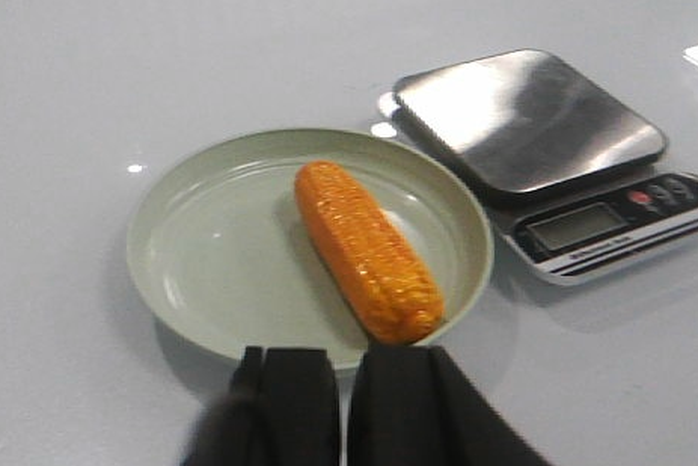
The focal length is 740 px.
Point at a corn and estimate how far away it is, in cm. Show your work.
Position in the image: (389, 285)
Edges: (331, 271), (397, 231)
Span in the image = sqrt((397 - 331)**2 + (271 - 231)**2) = 77 px
True span ~ 3.9 cm
Depth = focal length * true span / span in the image = 740 * 3.9 / 77 = 37.5 cm
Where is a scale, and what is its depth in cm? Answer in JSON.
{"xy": [549, 150], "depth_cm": 45.2}
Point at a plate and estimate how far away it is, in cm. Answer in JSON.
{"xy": [228, 269], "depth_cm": 40.6}
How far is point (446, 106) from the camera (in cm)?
48.6
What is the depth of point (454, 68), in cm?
52.5
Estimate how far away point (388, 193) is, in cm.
46.1
